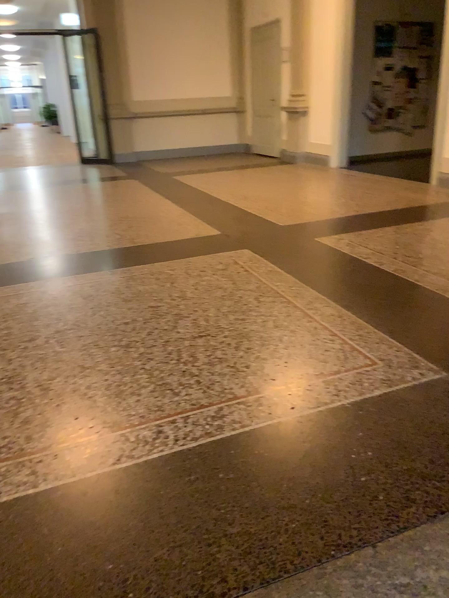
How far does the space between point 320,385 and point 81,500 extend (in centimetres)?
95

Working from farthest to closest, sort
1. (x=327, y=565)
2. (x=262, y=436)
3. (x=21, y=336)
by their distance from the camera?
1. (x=21, y=336)
2. (x=262, y=436)
3. (x=327, y=565)

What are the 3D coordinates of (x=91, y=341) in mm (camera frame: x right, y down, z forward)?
(-624, 230, 2338)

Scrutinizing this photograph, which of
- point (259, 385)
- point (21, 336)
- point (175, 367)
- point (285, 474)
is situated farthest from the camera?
point (21, 336)

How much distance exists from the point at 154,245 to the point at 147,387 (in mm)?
2032

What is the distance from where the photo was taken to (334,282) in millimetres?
2900

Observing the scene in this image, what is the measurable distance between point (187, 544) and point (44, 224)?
3914 millimetres

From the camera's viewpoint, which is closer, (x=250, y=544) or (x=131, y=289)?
(x=250, y=544)

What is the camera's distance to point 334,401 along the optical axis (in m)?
1.79

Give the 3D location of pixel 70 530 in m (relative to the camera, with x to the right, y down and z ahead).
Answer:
(-0.40, 0.63, 1.30)

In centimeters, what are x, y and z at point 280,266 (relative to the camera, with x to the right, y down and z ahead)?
(37, -17, 322)

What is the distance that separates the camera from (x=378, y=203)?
4.78 metres

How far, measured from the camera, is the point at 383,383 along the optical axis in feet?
6.21

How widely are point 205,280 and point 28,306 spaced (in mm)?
1035

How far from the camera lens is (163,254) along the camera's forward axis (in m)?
3.59

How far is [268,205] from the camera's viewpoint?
4871 mm

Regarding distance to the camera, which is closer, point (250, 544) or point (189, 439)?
point (250, 544)

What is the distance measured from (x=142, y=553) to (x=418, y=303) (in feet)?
6.16

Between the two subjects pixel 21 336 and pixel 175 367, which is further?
pixel 21 336

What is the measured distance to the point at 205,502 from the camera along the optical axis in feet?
4.51

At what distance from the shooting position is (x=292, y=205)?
191 inches

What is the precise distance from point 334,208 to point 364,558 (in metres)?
3.87

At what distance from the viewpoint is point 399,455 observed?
1505 mm
